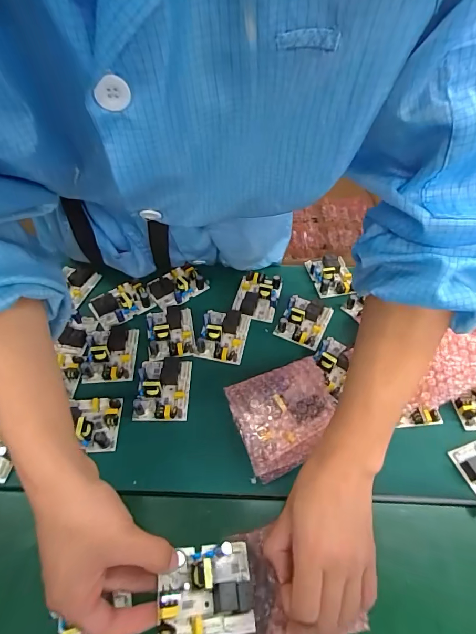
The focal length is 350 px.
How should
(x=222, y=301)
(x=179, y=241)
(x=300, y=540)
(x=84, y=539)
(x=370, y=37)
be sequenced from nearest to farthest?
(x=370, y=37) < (x=84, y=539) < (x=300, y=540) < (x=179, y=241) < (x=222, y=301)

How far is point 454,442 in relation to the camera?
40.2 cm

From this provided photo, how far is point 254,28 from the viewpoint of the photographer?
0.638ft

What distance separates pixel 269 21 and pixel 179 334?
36.1 cm

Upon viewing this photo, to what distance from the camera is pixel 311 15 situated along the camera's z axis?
19.0 centimetres

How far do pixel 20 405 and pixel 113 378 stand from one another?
189 millimetres

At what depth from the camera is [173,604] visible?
0.271m

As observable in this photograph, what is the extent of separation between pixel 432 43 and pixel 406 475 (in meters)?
0.389

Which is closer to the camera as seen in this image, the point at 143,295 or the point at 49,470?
the point at 49,470

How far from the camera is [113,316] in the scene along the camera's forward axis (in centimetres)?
50.5

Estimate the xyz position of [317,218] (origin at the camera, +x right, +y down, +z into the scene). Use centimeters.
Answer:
(22.4, -27.9, 100.5)

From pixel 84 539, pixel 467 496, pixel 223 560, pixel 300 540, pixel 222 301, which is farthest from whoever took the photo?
pixel 222 301

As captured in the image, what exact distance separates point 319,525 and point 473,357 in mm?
273

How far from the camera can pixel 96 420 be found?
0.408 meters

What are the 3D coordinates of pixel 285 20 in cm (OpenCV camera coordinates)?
(2.5, -16.1, 19.2)

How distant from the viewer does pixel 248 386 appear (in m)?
0.380

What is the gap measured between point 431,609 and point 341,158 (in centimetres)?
39.6

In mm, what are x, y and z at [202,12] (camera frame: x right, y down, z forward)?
(-19, -164, 191)

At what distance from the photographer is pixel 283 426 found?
364mm

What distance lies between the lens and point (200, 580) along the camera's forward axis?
279 millimetres

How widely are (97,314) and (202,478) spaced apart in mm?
270

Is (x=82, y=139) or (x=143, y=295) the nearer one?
(x=82, y=139)

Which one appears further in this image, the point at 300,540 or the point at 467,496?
the point at 467,496
